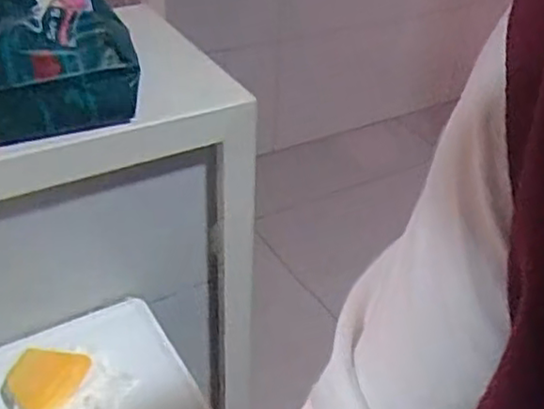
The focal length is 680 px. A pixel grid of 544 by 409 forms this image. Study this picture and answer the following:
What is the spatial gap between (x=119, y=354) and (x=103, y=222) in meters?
0.104

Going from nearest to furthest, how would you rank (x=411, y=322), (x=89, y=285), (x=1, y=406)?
(x=411, y=322) < (x=1, y=406) < (x=89, y=285)

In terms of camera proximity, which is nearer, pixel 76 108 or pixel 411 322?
pixel 411 322

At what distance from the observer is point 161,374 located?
21.30 inches

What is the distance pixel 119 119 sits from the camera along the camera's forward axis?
0.484 meters

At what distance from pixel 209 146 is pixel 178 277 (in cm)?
14.8

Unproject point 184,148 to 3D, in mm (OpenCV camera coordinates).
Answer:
(-65, -43, 518)

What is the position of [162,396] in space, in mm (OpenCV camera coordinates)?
(-82, 144, 526)

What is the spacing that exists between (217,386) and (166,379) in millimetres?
158

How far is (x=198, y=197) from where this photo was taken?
0.574 m

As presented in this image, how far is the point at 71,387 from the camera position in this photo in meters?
0.515

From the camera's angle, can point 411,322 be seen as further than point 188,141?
No

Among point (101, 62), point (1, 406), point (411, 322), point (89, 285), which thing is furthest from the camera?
point (89, 285)

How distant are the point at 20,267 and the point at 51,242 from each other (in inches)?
1.23

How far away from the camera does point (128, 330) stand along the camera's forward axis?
0.569 meters

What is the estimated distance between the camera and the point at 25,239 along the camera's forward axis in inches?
20.42

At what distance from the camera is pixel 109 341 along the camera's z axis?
553 mm

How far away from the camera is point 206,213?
0.592 metres

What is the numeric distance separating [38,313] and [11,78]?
0.700ft

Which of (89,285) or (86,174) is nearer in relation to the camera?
(86,174)

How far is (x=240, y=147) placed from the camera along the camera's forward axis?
548mm

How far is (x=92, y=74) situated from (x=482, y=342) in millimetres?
335

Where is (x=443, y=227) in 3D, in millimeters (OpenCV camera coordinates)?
(60, 8, 233)
